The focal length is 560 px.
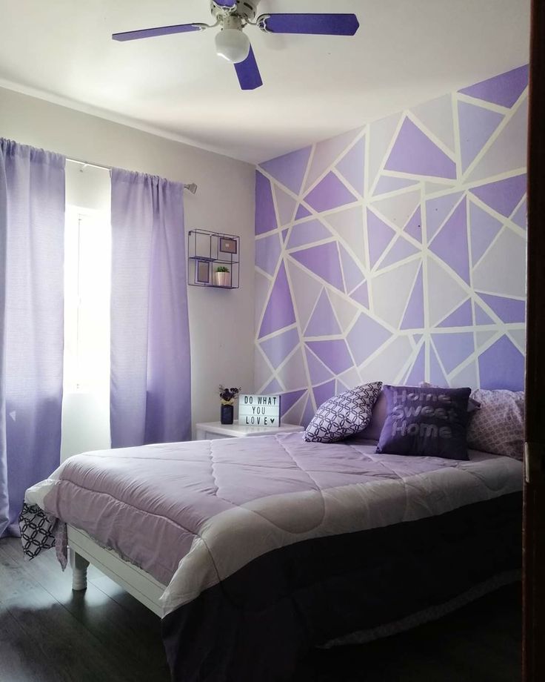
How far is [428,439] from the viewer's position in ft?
8.99

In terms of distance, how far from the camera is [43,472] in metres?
3.39

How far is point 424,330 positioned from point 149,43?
7.26ft

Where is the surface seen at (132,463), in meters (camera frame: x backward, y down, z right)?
(-2.38, 0.52, -0.59)

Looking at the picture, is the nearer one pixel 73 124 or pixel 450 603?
pixel 450 603

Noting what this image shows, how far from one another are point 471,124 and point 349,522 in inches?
97.0

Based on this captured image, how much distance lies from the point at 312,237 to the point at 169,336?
1.29m

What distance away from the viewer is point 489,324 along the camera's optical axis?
3.13 metres

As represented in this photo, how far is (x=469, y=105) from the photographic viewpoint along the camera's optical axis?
3258 mm

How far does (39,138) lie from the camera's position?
3.51 metres

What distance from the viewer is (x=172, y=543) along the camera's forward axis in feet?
5.76

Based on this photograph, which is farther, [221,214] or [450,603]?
[221,214]

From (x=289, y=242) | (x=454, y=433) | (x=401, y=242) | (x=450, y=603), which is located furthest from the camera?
(x=289, y=242)

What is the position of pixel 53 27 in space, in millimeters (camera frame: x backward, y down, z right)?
(-2707, -1513, -1056)

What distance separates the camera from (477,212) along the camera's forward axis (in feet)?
10.6

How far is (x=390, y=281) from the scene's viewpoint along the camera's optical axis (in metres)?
3.68

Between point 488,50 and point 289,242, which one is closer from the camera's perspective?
point 488,50

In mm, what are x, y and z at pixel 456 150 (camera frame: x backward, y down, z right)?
(-3330, -1127, 1092)

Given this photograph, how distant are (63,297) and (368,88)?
223cm

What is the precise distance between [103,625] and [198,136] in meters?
3.27

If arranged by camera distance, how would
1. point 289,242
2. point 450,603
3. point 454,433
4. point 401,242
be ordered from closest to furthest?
point 450,603, point 454,433, point 401,242, point 289,242

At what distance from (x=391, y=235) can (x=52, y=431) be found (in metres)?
2.48

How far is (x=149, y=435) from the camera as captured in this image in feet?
12.9
